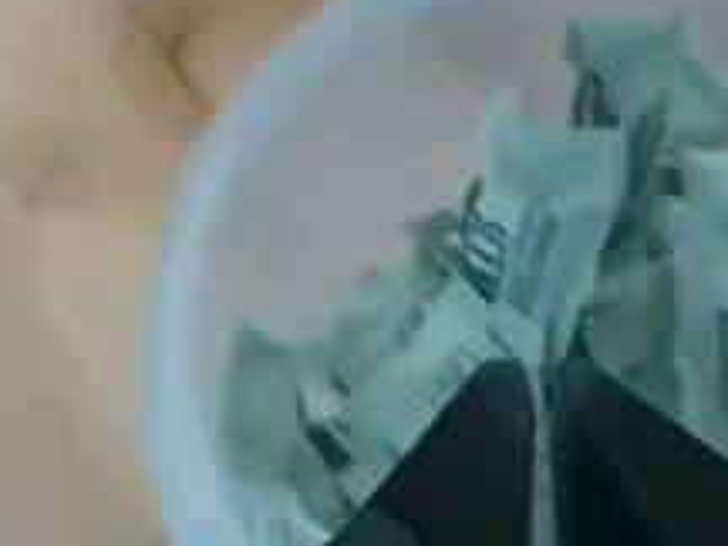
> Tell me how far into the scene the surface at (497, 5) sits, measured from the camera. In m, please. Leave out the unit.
0.142
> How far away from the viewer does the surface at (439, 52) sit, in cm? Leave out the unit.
14.4
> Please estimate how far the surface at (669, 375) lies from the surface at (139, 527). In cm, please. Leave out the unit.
11.9
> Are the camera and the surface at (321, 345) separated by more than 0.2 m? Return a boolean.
False
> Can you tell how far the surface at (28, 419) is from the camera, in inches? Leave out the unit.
8.7
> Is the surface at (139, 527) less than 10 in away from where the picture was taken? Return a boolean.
True
